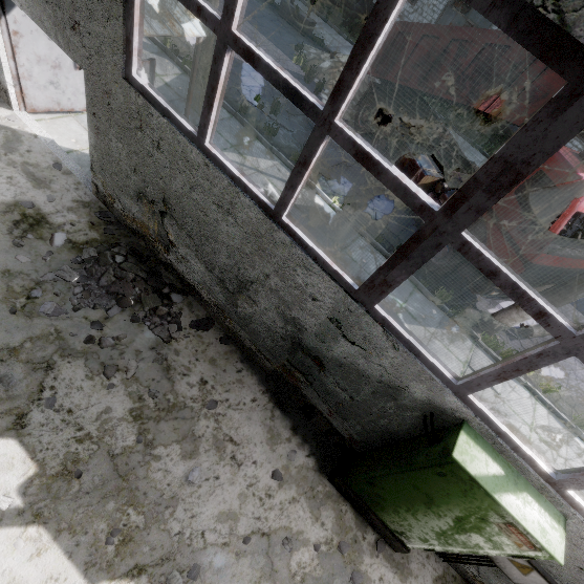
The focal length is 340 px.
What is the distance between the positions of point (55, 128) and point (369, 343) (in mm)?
7542

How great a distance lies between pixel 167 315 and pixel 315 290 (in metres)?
2.81

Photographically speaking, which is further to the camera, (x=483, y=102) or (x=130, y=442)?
(x=483, y=102)

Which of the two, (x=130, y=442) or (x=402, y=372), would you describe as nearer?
(x=402, y=372)

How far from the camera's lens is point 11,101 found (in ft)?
20.9

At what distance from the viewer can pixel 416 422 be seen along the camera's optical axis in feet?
13.3

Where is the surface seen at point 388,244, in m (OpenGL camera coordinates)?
(2.67, 1.30, -9.40)

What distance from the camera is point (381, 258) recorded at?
8924mm

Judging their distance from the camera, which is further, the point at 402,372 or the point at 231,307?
the point at 231,307

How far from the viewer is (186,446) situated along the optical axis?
4.59 meters

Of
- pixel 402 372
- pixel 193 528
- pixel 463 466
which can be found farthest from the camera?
pixel 193 528

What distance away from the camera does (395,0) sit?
2285 mm

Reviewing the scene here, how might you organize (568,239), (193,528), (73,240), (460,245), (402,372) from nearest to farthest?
(460,245)
(402,372)
(193,528)
(73,240)
(568,239)

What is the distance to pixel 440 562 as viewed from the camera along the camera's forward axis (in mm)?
5153

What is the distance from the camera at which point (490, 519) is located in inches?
135

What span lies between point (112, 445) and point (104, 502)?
0.64 metres

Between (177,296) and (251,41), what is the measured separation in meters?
3.91

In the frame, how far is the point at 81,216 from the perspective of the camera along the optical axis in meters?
5.87

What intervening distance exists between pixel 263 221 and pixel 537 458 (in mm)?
3810

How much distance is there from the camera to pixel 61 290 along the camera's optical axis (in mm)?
5037

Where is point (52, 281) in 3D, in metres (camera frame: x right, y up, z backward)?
(-3.65, 0.16, -5.06)

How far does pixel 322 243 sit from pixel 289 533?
589cm

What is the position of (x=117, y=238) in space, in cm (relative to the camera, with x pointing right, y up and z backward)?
(-309, 94, -592)
